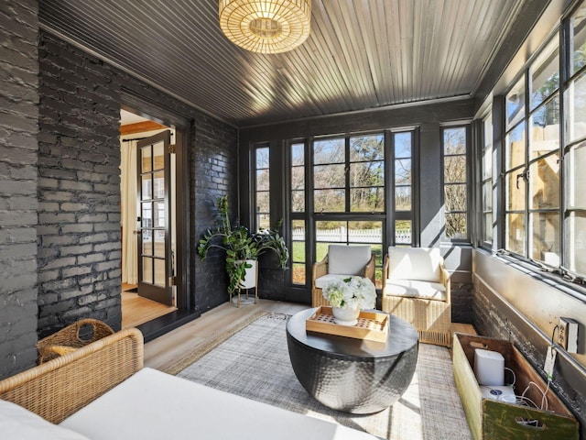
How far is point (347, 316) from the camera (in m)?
2.029
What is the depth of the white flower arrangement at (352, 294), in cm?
200.4
